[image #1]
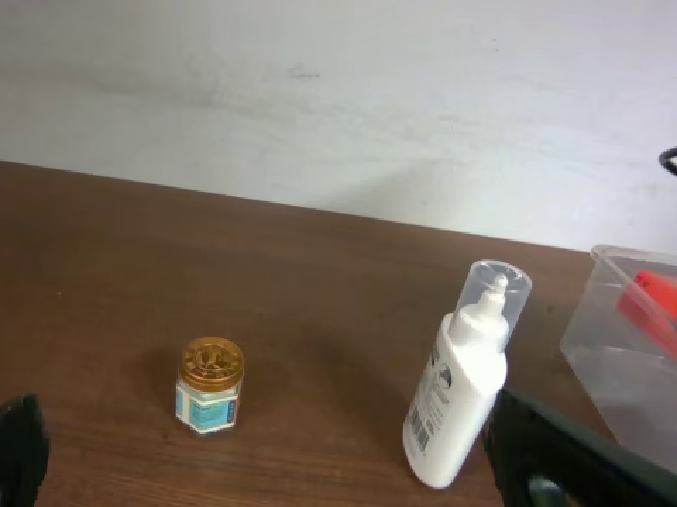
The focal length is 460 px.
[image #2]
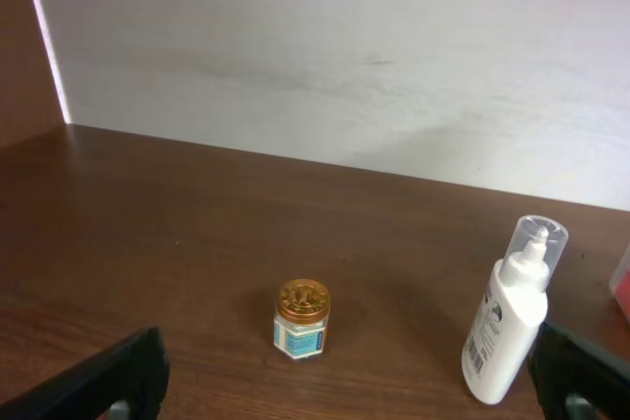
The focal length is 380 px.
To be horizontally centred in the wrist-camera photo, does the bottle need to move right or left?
left
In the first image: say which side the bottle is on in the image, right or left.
right
